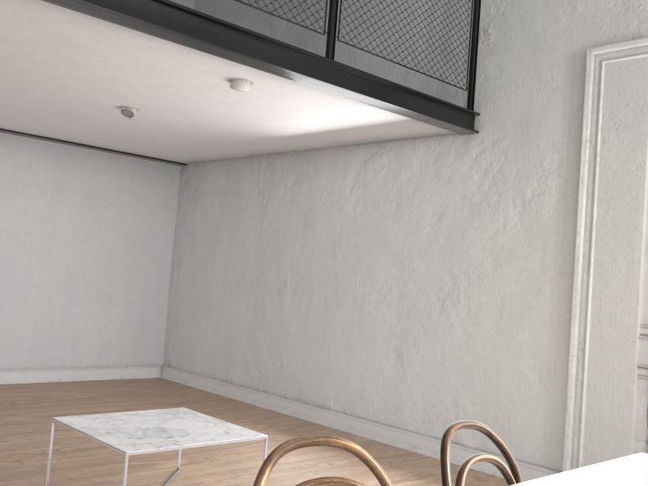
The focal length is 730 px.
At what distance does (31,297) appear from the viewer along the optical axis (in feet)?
24.1

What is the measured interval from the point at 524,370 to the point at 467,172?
1.53m

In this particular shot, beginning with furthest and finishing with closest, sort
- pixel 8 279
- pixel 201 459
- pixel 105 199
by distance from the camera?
1. pixel 105 199
2. pixel 8 279
3. pixel 201 459

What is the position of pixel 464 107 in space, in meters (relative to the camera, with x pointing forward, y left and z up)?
(5.56, -1.08, 1.04)

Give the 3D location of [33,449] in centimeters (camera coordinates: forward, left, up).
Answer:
(482, 192, -136)

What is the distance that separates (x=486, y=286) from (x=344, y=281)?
146 cm

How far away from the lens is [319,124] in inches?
223

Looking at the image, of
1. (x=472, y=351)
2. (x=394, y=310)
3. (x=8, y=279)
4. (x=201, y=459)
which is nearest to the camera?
(x=201, y=459)

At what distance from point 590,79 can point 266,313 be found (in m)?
3.71

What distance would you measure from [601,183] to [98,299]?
5335mm

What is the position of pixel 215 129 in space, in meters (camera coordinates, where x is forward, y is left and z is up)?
(6.15, 0.92, 0.96)

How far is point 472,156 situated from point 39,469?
364 centimetres

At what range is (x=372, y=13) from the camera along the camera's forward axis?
6.38m

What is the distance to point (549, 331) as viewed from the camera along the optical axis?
16.0 ft

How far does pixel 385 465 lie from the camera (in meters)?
5.10

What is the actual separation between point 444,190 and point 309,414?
2.36m

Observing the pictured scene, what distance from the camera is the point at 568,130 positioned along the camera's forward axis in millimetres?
4916

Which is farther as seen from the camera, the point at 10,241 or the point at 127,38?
the point at 10,241

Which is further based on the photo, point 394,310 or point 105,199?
point 105,199

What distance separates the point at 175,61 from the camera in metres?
4.21

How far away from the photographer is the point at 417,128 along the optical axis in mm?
5500

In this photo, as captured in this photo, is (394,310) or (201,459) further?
(394,310)

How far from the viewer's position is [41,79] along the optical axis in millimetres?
4908
